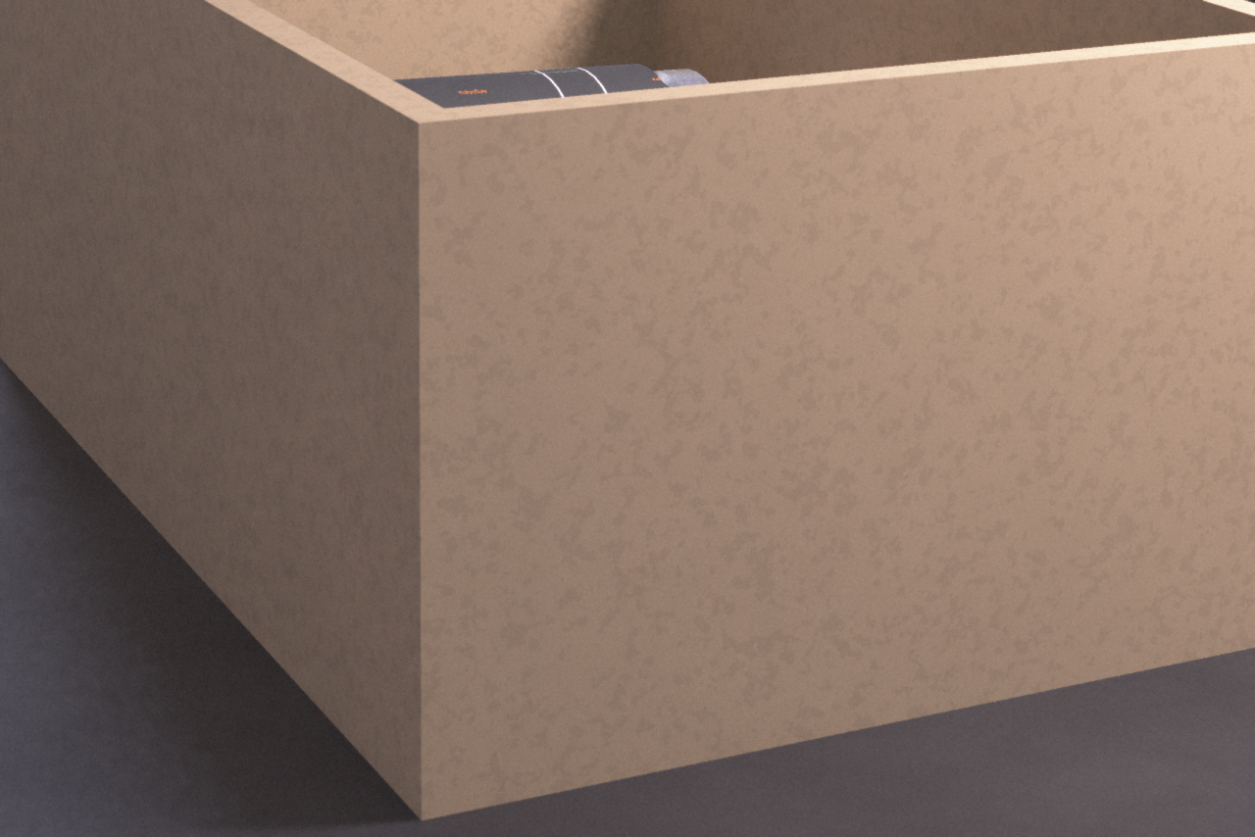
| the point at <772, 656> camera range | 71.6 centimetres |
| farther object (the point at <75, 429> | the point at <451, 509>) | the point at <75, 429> |
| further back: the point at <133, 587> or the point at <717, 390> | the point at <133, 587> |
